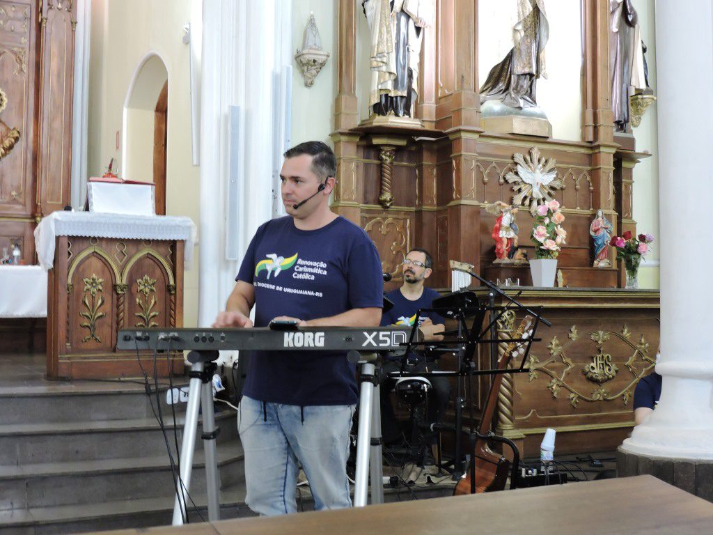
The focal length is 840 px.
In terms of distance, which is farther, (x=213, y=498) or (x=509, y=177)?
(x=509, y=177)

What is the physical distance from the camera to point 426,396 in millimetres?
5102

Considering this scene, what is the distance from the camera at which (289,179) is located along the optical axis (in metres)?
2.79

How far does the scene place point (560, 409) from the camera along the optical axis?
19.7ft

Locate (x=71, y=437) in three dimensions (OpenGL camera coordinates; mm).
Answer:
(-1471, -878, -4309)

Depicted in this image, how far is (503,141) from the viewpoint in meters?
7.46

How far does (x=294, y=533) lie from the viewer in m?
1.15

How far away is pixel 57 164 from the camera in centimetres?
955

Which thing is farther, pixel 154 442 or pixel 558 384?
pixel 558 384

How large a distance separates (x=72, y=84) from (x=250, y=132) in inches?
184

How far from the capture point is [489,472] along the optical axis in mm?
4230

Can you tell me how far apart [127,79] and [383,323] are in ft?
16.8

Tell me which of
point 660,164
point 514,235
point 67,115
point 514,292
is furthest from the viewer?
point 67,115

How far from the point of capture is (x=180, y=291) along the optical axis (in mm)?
5637

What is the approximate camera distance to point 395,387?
5.05m

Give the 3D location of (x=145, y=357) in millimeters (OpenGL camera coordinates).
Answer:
(-1385, -586, -5473)

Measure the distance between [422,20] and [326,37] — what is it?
32.3 inches

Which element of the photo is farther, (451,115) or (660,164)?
(451,115)

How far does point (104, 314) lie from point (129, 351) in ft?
0.97

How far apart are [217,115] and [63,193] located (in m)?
4.18

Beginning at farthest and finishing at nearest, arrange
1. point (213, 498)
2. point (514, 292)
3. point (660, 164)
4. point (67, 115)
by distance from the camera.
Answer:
point (67, 115) → point (514, 292) → point (660, 164) → point (213, 498)

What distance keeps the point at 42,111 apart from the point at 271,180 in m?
4.70

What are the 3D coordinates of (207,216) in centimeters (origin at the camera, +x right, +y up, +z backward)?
(-107, 37, -600)
